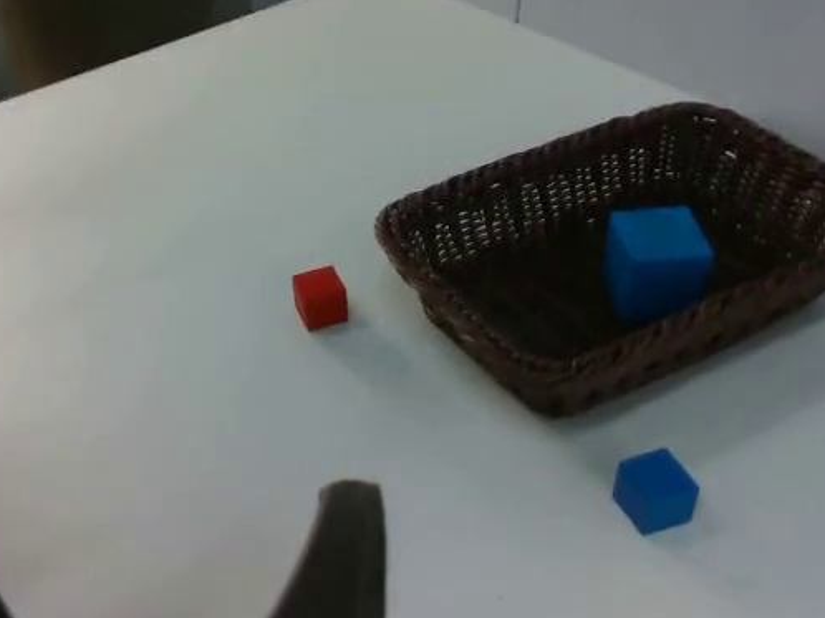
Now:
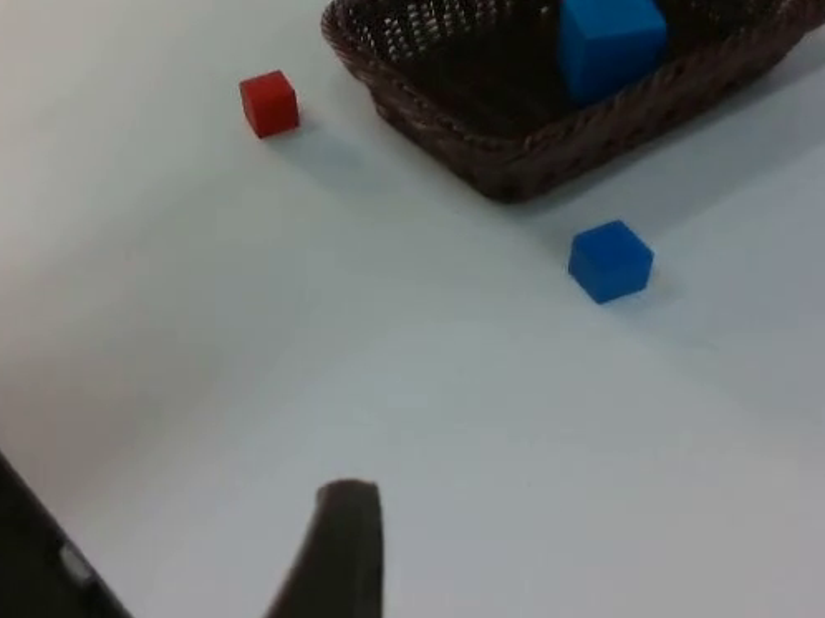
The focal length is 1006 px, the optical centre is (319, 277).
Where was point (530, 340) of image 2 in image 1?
[573, 569]
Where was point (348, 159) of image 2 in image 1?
[394, 359]
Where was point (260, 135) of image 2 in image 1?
[310, 328]
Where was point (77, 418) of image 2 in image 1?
out of view
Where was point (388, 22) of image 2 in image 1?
[439, 227]
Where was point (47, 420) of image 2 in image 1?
out of view
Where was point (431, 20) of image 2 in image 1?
[481, 227]
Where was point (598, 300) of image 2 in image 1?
[642, 531]
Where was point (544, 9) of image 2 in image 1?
[591, 220]
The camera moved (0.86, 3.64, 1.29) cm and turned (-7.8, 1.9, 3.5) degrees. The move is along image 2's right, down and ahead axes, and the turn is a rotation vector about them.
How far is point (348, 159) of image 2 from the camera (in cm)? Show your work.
In image 1: (394, 359)
Lens distortion: small
Without the rotation = (394, 359) rotated by (7.8, -1.9, -3.5) degrees = (361, 218)
Disparity in y = 218 - 159 = 59 px
Pixels from centre = 218 - 277 = -59 px
Depth = (focal length × move down - pixels from centre × move ahead) / disparity = (1006 × 3.64 - (-59) × 1.29) / 59 = (3661.84 - (-76.11)) / 59 = 3737.95 / 59 = 63.4 cm
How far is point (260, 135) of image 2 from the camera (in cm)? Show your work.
In image 1: (310, 328)
Lens distortion: small
Without the rotation = (310, 328) rotated by (7.8, -1.9, -3.5) degrees = (275, 192)
Disparity in y = 192 - 135 = 57 px
Pixels from centre = 192 - 277 = -85 px
Depth = (focal length × move down - pixels from centre × move ahead) / disparity = (1006 × 3.64 - (-85) × 1.29) / 57 = (3661.84 - (-109.65)) / 57 = 3771.49 / 57 = 66.2 cm
